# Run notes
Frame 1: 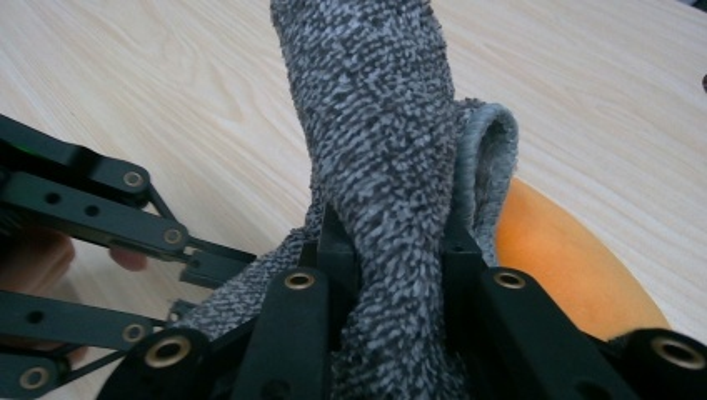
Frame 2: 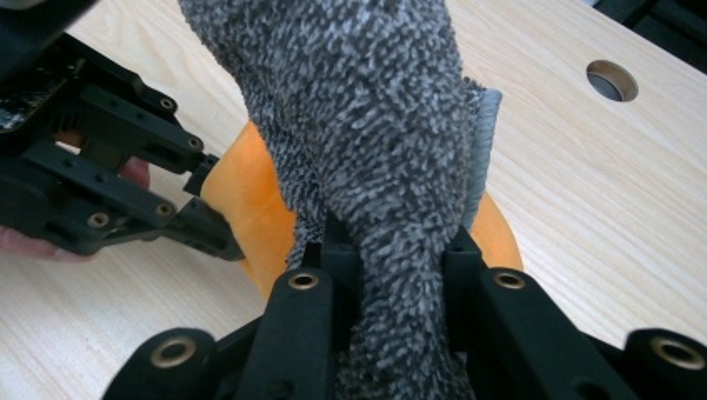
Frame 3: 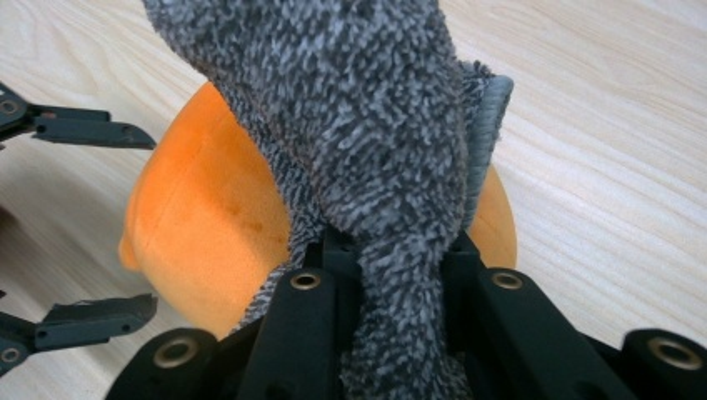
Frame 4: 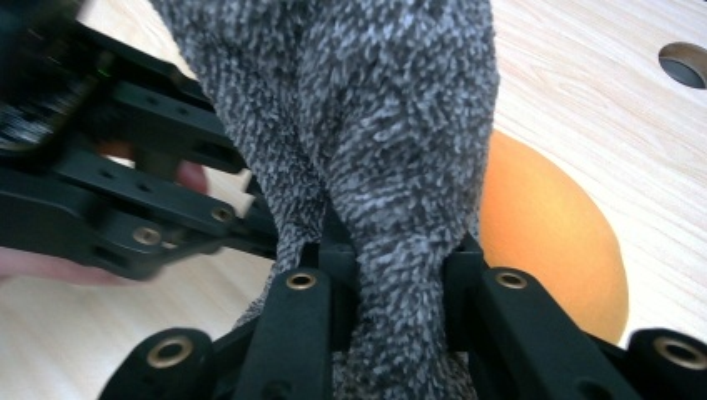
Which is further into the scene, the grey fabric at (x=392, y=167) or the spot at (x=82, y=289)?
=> the spot at (x=82, y=289)
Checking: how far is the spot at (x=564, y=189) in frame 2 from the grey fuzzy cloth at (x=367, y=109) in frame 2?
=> 0.252 m
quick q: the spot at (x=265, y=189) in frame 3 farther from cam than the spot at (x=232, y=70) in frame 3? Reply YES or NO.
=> YES
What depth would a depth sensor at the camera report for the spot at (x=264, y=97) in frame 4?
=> 0.073 m
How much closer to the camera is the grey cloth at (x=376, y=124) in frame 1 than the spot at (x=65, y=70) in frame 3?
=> 0.163 m
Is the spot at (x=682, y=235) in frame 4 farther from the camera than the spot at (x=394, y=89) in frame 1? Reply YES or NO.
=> YES
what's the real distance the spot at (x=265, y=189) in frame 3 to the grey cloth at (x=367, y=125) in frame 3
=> 0.044 m
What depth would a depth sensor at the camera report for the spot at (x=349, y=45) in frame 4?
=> 0.060 m
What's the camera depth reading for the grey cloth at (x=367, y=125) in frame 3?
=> 0.072 m
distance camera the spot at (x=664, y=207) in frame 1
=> 0.225 m
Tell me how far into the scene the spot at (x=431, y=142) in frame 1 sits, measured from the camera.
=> 0.074 m
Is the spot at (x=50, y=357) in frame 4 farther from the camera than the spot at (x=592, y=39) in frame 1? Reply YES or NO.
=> NO
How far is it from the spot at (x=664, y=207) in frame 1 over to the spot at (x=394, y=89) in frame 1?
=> 0.240 m
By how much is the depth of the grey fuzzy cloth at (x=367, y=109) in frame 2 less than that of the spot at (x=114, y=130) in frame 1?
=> 0.186 m
